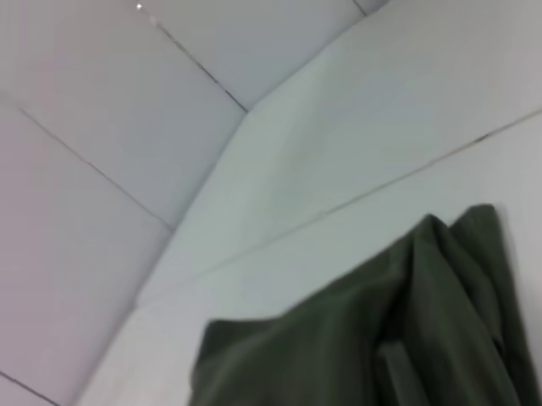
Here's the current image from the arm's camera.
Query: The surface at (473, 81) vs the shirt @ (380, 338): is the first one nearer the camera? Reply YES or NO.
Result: NO.
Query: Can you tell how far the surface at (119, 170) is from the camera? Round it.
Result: 104 cm.
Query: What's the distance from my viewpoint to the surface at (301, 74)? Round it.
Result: 115 cm.
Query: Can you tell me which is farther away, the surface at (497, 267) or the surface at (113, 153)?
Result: The surface at (113, 153).
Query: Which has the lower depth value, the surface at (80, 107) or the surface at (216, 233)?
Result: The surface at (216, 233).
